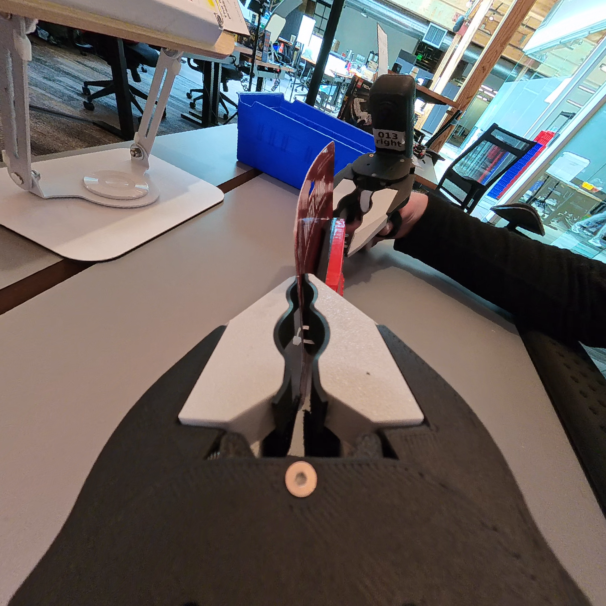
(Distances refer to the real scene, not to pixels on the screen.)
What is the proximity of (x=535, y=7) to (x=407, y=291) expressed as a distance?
8570 millimetres

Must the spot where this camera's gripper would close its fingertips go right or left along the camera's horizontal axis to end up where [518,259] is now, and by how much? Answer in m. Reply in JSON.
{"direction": "right", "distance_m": 0.313}

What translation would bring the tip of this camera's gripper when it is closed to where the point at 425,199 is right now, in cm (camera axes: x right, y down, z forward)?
(17.8, -13.4, 21.8)

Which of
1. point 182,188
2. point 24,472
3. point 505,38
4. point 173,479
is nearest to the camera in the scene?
point 173,479

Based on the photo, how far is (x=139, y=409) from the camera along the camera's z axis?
0.066m

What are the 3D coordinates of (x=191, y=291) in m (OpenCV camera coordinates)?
(-0.106, -0.011, 0.241)

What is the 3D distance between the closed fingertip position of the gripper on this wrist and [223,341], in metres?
0.076

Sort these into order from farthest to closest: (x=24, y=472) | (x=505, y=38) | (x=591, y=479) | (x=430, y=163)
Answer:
(x=505, y=38) > (x=430, y=163) > (x=591, y=479) > (x=24, y=472)

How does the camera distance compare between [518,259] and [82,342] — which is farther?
[518,259]

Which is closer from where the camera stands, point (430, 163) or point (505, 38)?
point (430, 163)

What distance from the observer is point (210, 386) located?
72mm

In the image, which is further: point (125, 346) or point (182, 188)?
point (182, 188)

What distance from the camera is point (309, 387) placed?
0.698 ft

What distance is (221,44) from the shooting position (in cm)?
28.8

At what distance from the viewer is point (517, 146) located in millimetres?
1900

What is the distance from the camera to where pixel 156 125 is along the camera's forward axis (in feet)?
1.033

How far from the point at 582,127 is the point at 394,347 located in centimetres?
466.9

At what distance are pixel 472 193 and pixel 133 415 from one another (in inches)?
94.87

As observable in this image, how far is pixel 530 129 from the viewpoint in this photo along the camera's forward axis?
3859mm

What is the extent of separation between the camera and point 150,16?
0.652ft

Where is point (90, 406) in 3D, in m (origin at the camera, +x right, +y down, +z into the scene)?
(-0.130, 0.063, 0.156)

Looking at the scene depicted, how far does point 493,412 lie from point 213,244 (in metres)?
0.354

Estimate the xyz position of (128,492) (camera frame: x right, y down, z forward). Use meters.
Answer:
(-0.035, 0.038, 0.051)

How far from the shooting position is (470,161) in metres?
2.167

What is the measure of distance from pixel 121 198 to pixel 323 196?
0.787ft

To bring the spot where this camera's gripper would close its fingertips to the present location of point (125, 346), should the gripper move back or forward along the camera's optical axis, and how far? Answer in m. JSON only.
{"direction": "forward", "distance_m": 0.035}

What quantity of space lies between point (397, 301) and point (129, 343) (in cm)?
30.2
